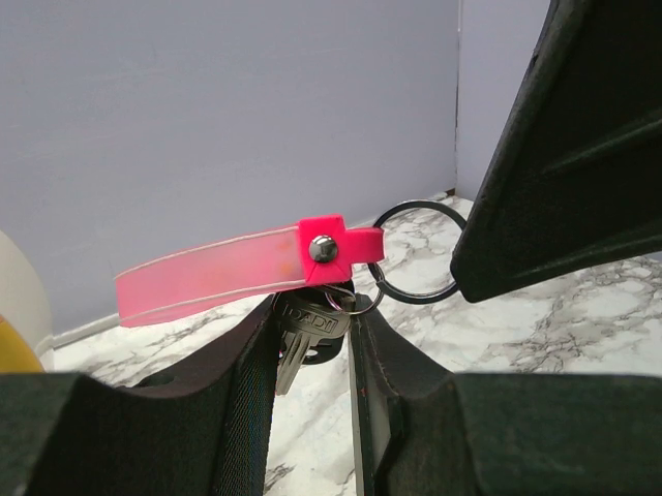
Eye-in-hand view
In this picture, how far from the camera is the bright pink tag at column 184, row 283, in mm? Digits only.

120

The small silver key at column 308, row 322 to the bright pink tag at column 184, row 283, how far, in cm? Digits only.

4.0

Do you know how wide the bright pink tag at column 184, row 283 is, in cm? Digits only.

1.7

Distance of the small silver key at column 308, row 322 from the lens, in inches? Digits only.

5.1

